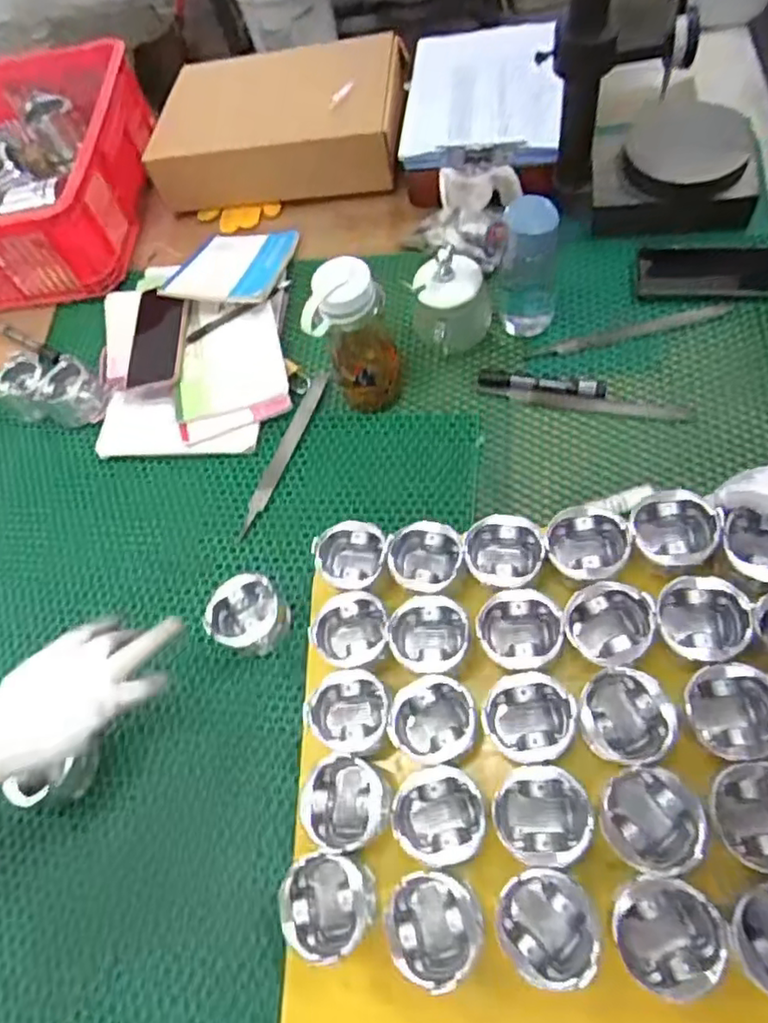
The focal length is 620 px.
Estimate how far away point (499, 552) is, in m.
0.558
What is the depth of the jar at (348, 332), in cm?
67.4
